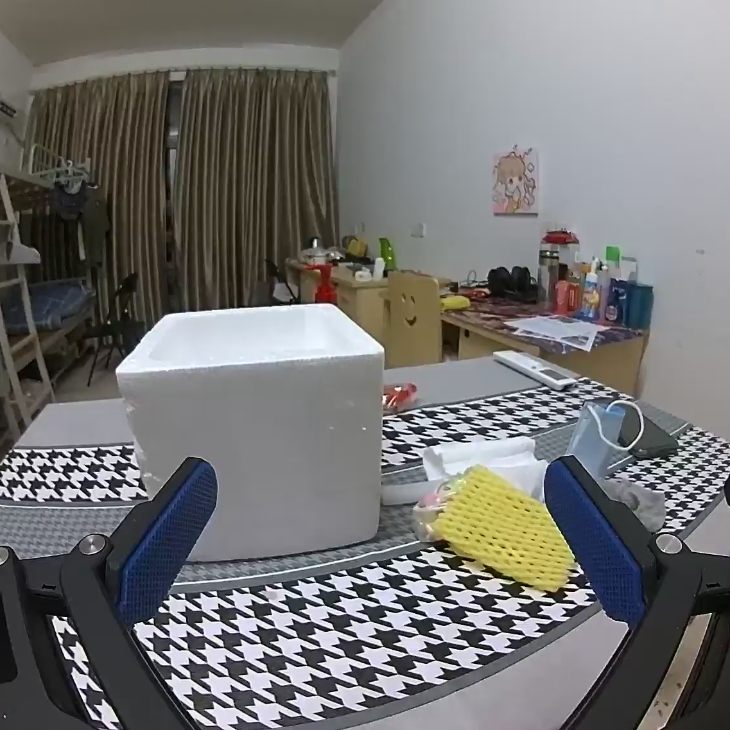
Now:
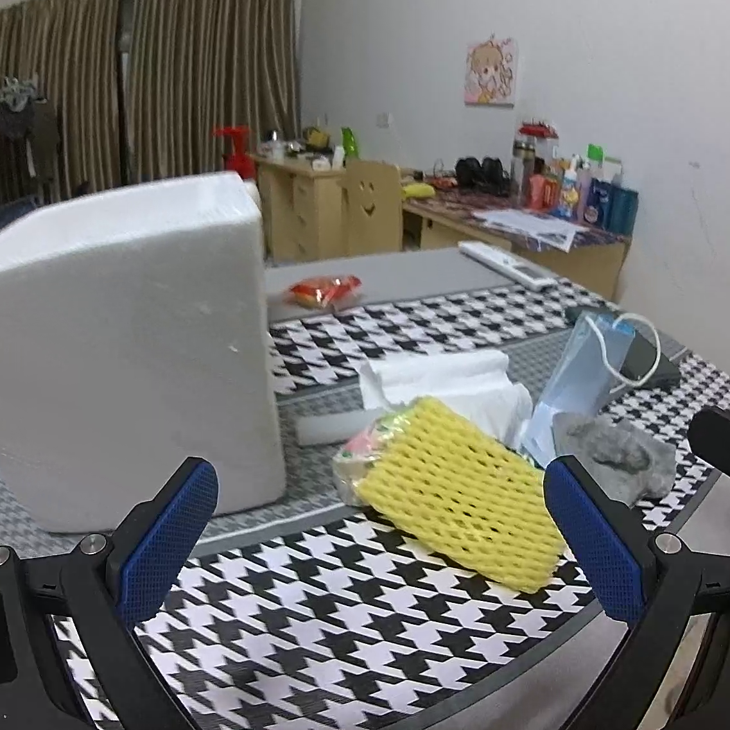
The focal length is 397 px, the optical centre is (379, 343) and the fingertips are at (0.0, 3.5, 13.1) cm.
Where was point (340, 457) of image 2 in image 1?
[417, 508]
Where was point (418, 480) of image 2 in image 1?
[473, 518]
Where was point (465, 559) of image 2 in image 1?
[506, 569]
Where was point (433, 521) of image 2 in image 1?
[484, 544]
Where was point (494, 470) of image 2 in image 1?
[524, 512]
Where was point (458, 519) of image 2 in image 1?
[500, 543]
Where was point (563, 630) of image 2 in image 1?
[577, 616]
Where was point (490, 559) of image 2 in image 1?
[523, 568]
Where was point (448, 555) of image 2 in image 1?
[494, 567]
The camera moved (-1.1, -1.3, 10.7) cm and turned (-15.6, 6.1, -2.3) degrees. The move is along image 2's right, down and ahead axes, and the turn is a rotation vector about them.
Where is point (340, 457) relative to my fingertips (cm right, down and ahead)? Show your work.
Match in image 1: (417, 508)
Lens distortion: too large to triangulate
Estimated depth ≈ 21.6 cm
Right of the camera ≈ -2.2 cm
Down from the camera ≈ 6.4 cm
Offset = (right, down, depth) − fingertips = (-2.2, 6.4, 21.6) − (0.0, 3.5, 13.1) = (-2.2, 2.9, 8.5) cm
Between the fingers? no
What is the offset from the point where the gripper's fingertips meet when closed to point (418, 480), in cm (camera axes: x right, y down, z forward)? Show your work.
Match in image 1: (473, 518)
Lens distortion: too large to triangulate
Estimated depth ≈ 18.8 cm
Right of the camera ≈ 2.0 cm
Down from the camera ≈ 6.8 cm
Offset = (right, down, depth) − fingertips = (2.0, 6.8, 18.8) − (0.0, 3.5, 13.1) = (2.0, 3.3, 5.7) cm
Between the fingers? no
